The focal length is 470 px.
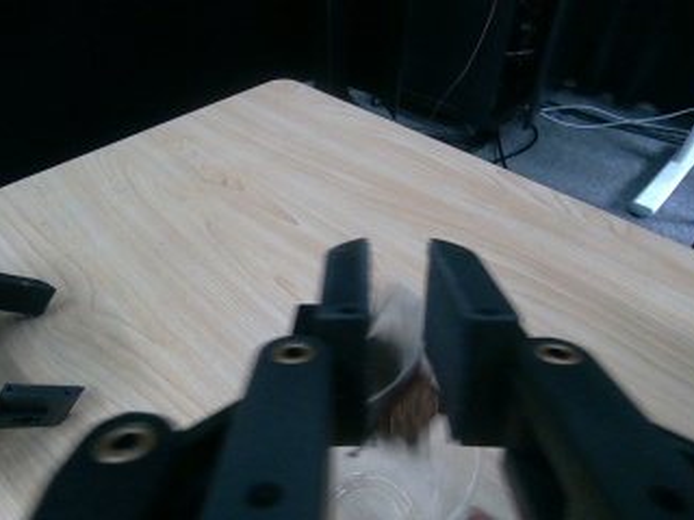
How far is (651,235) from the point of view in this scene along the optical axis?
0.388 m

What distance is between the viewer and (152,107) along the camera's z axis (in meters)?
1.031

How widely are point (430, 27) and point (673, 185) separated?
90.2 cm

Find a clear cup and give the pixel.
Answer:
(402, 490)

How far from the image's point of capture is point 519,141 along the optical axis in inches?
66.78

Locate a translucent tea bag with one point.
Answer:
(410, 408)

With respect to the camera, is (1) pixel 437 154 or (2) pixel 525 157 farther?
(2) pixel 525 157

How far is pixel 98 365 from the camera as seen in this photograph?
29.0 cm

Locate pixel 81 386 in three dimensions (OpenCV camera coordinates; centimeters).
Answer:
(-14.7, 7.0, 25.9)

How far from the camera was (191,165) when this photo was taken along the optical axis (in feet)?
1.488

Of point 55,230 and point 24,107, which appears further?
point 24,107

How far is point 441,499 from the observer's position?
23.2 centimetres

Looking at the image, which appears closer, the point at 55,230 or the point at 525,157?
the point at 55,230

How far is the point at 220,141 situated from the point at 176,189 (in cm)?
8.9

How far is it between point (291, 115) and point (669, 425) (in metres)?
0.444

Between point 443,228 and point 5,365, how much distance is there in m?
0.321

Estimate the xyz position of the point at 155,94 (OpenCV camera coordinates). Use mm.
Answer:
(-418, -362, 1026)

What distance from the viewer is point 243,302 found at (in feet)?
1.080

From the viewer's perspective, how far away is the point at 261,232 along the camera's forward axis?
0.384 meters
